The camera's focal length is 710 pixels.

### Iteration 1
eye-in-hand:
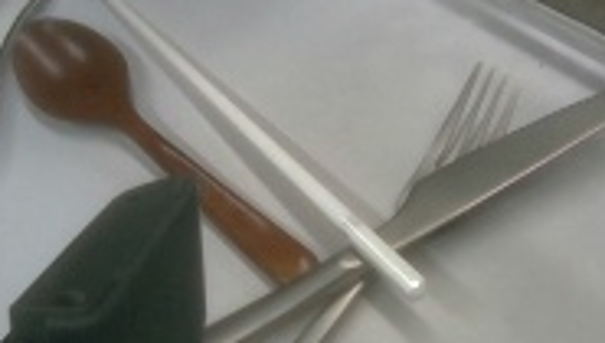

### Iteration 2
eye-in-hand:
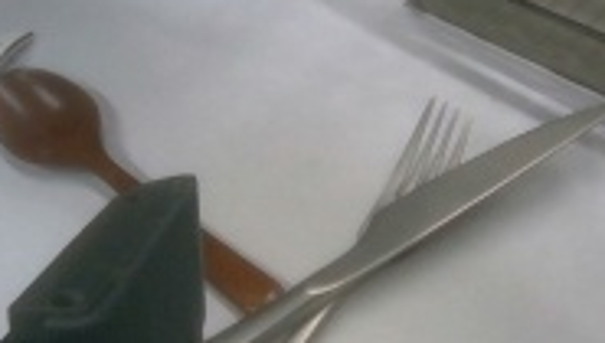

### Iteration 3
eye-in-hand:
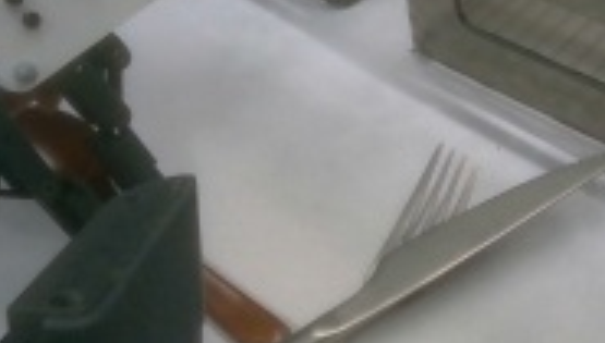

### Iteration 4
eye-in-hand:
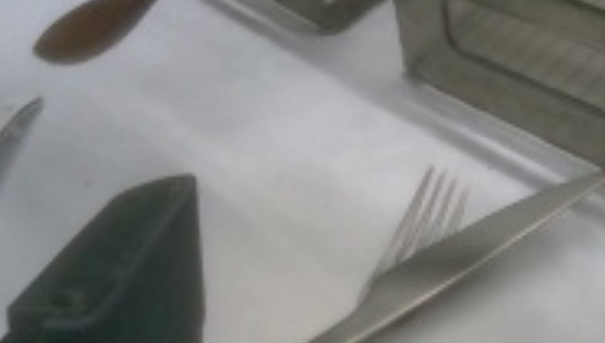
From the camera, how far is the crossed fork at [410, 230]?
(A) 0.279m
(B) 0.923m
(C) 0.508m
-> (A) 0.279m
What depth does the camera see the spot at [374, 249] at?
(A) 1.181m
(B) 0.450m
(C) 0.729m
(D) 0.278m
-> (D) 0.278m
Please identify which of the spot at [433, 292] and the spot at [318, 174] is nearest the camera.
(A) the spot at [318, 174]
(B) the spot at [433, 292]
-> (B) the spot at [433, 292]
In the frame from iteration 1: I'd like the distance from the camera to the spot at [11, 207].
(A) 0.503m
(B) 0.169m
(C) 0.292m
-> (C) 0.292m
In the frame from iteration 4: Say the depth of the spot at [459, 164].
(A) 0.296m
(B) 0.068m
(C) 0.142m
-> (A) 0.296m
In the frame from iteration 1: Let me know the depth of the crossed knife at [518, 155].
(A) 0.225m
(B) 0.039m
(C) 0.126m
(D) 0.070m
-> (A) 0.225m
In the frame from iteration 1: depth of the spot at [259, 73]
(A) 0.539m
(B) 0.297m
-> (B) 0.297m
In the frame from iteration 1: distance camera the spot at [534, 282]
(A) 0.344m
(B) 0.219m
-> (B) 0.219m
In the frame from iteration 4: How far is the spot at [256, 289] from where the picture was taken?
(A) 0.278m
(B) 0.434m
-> (A) 0.278m
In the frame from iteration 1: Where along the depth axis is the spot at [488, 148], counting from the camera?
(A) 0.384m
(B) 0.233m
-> (B) 0.233m
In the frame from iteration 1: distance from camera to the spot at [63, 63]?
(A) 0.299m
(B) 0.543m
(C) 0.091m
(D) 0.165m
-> (A) 0.299m
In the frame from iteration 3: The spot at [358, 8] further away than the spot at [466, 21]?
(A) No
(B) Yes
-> (B) Yes
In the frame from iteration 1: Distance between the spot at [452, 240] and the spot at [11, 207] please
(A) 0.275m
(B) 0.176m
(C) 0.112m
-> (B) 0.176m
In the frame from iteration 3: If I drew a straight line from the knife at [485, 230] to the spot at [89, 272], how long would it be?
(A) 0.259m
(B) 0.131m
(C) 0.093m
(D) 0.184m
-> (D) 0.184m
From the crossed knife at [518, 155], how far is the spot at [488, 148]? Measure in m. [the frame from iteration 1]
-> 0.011m.
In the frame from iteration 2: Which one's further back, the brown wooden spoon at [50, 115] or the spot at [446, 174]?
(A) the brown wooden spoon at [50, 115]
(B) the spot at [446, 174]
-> (A) the brown wooden spoon at [50, 115]
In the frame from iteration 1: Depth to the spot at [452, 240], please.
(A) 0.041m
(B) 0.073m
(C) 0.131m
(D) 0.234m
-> (D) 0.234m
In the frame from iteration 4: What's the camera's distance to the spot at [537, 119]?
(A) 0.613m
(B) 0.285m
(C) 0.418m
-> (B) 0.285m
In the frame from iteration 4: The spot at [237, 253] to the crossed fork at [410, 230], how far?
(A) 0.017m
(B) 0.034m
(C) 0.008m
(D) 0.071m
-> (D) 0.071m
